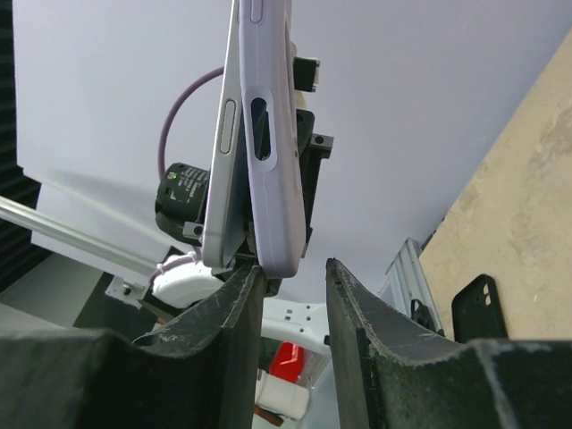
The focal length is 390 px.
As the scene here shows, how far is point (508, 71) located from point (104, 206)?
0.92 metres

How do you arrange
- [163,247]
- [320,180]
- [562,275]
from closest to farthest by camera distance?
[562,275], [320,180], [163,247]

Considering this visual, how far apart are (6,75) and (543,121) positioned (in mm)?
2899

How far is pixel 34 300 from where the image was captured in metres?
3.23

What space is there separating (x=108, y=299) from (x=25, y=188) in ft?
7.38

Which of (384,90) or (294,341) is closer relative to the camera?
(294,341)

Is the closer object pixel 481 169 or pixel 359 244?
pixel 481 169

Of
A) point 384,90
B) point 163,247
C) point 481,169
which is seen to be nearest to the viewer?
point 481,169

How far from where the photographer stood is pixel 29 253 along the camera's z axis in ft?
11.35

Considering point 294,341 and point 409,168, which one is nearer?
point 294,341

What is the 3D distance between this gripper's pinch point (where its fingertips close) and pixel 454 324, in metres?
0.45

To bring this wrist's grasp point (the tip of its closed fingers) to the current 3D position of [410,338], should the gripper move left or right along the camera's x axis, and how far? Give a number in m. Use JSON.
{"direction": "right", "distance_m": 0.024}

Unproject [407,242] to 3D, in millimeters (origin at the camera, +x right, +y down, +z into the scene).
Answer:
(248, 57, 783)

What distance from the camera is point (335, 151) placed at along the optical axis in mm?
740

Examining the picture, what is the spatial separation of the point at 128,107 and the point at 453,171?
661 mm

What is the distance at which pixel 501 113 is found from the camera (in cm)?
65.1

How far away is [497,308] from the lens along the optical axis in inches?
17.74

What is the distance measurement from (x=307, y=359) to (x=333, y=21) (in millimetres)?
1063

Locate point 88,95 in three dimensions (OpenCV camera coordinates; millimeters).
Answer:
(-412, -249, 822)

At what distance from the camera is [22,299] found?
126.29 inches

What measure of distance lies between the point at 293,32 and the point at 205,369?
0.69 metres

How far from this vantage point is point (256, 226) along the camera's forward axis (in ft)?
0.40

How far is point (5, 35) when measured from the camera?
2302 mm

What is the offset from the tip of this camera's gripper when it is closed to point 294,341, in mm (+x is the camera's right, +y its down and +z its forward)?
(9, 150, 392)

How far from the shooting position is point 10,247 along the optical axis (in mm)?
3203

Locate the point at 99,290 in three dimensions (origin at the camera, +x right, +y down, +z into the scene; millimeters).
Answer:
(-595, 244, 1247)

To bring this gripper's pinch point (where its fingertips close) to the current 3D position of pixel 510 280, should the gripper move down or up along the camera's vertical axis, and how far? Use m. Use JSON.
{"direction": "down", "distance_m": 0.051}
